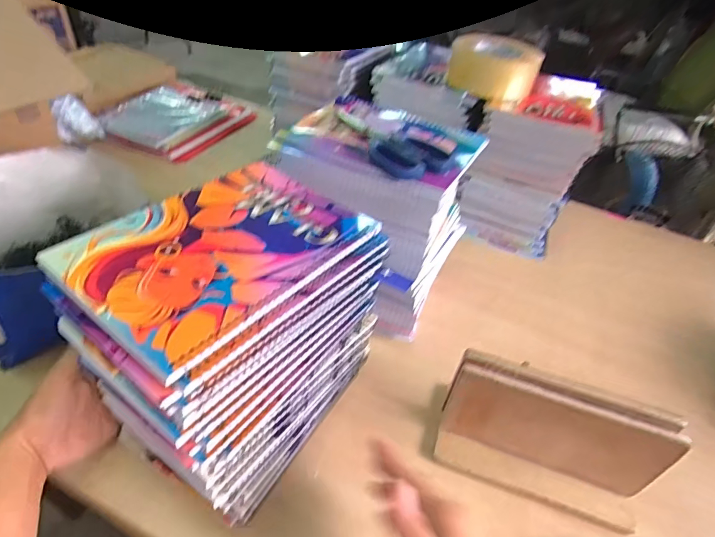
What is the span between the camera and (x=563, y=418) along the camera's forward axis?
0.400 m

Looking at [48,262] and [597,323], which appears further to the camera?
[597,323]

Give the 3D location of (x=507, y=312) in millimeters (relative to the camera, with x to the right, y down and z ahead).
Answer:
(225, 66, 646)

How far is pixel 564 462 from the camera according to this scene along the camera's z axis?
1.417 ft

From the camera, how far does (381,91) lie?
680 mm

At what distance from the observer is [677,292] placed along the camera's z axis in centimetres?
73.6

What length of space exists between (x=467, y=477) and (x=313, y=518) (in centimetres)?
15.4

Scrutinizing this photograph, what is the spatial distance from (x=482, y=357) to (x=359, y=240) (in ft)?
0.579

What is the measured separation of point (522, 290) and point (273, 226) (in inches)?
19.11

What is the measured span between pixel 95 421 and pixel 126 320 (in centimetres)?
20.7

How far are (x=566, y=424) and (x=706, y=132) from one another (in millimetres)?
2408

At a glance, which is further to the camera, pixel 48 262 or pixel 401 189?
pixel 401 189

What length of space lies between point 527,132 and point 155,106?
0.796 metres

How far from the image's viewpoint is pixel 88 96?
963mm

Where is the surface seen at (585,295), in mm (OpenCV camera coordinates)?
(362, 43, 681)

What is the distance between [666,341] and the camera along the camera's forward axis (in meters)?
0.608

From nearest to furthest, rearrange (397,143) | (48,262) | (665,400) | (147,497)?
1. (48,262)
2. (147,497)
3. (397,143)
4. (665,400)

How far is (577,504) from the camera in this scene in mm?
415

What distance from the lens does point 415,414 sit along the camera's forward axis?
48.0cm

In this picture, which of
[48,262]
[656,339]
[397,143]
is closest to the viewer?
[48,262]

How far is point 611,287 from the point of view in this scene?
0.713 m

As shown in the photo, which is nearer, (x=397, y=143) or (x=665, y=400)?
(x=397, y=143)

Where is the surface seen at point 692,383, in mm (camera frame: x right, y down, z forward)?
(436, 150, 559)
